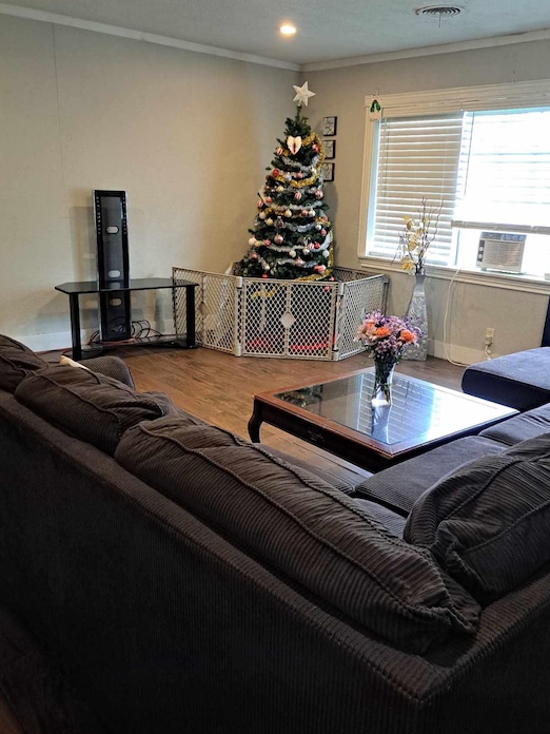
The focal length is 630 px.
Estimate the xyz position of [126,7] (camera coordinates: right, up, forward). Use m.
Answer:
(-0.99, 2.39, 4.24)

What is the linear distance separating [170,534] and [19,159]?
14.1 feet

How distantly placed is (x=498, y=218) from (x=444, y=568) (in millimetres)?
4396

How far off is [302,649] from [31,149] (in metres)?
4.67

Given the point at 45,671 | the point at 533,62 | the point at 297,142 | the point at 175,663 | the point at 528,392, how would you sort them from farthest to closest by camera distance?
the point at 297,142, the point at 533,62, the point at 528,392, the point at 45,671, the point at 175,663

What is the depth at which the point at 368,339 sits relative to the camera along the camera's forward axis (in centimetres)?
290

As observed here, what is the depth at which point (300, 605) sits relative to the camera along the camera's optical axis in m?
0.93

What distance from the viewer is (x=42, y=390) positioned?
5.46 feet

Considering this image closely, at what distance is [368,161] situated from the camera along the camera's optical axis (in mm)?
5671

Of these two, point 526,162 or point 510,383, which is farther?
point 526,162

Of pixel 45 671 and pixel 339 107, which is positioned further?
pixel 339 107

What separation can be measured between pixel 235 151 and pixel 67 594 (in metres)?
5.02

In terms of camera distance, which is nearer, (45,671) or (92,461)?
(92,461)

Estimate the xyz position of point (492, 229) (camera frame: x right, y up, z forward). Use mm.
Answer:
(1690, 1066, 4898)

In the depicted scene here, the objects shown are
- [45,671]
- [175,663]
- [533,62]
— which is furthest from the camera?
[533,62]

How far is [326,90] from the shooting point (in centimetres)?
593

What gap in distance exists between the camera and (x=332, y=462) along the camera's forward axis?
323 centimetres

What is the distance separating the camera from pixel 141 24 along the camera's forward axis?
4.73 m

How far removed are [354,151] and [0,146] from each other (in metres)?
2.99

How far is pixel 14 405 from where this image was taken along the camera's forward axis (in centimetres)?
171

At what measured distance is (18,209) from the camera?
15.5 feet

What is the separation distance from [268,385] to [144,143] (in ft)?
7.85

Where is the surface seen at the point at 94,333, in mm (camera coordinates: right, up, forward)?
(-1517, 277, 5276)
